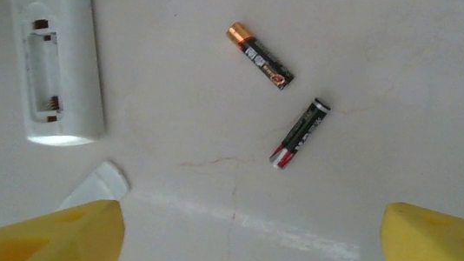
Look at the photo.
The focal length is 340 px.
### With respect to the gripper, is the small white battery cover near 97,187 located on the left or on the right?
A: left B: right
A

### The gripper needs to line up with the remote control near 54,17; what side-to-side move does that take?
A: right by 116 millimeters B: left by 116 millimeters
B

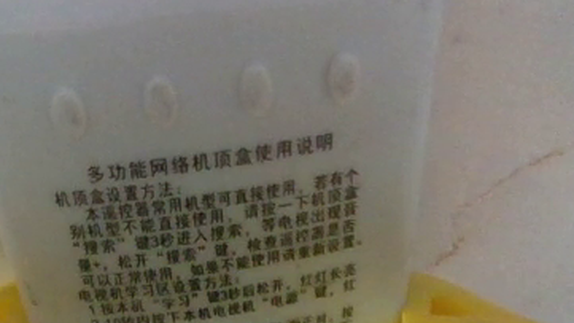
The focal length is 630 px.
### The gripper needs to line up with the white remote control near 194,115; what side-to-side move does that take?
left by 3 millimeters

